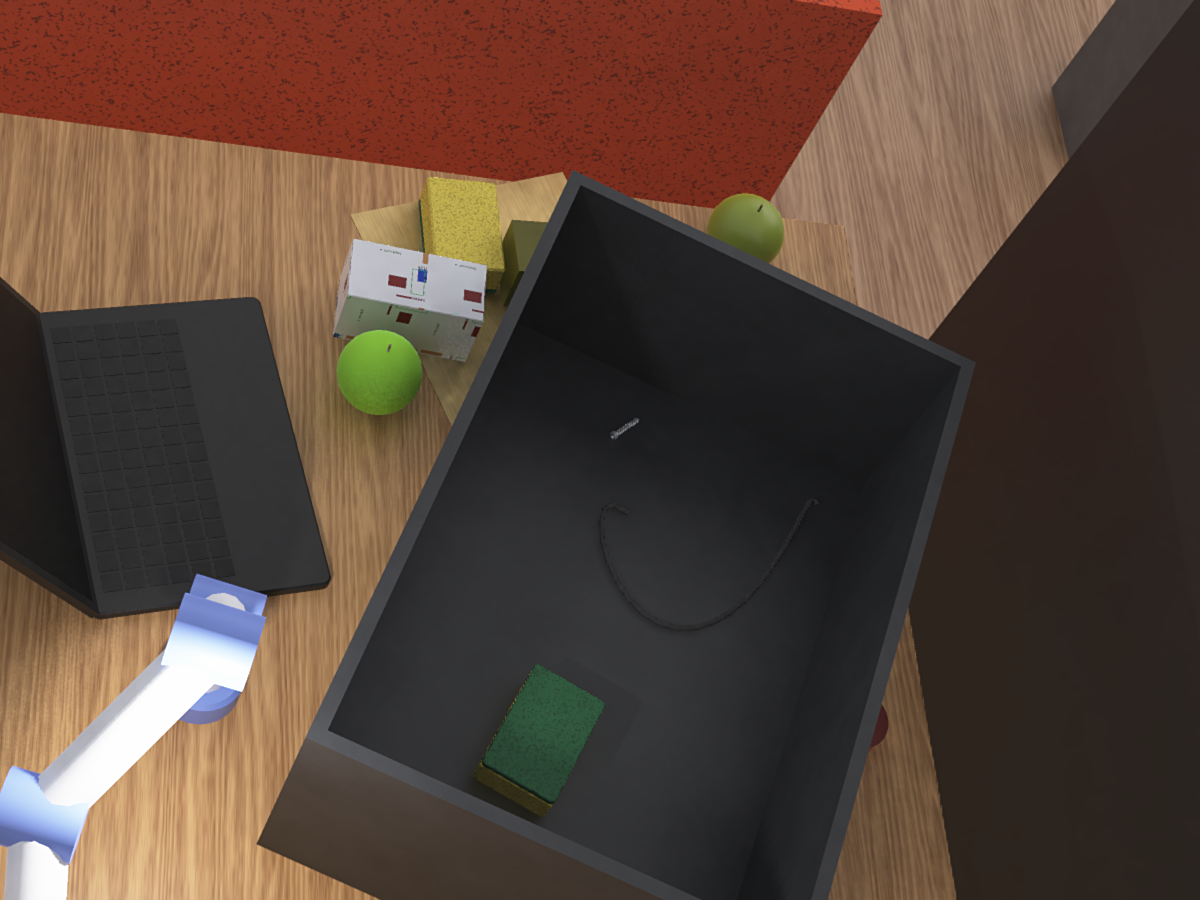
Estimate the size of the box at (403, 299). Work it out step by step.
True span ≈ 13.5 cm
Endpoints: (338, 286), (483, 315)
Span in the image = √((483 − 338)² + (315 − 286)²) = 148 px
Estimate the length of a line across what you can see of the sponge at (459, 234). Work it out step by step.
True span ≈ 7.6 cm
Endpoints: (422, 238), (500, 231)
Span in the image = √((500 − 422)² + (238 − 231)²) = 78 px
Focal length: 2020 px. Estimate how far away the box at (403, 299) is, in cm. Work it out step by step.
Depth = focal length × true span / span in the image = 2020 × 13.5 / 148 = 184.3 cm
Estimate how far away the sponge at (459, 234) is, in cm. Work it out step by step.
Depth = focal length × true span / span in the image = 2020 × 7.6 / 78 = 196.8 cm
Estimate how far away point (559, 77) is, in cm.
218.6
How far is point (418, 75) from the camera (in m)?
2.17
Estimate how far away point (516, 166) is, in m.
2.31
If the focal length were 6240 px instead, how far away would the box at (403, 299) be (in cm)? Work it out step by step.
Depth = focal length × true span / span in the image = 6240 × 13.5 / 148 = 569.2 cm
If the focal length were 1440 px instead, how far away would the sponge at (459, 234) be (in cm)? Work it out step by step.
Depth = focal length × true span / span in the image = 1440 × 7.6 / 78 = 140.3 cm
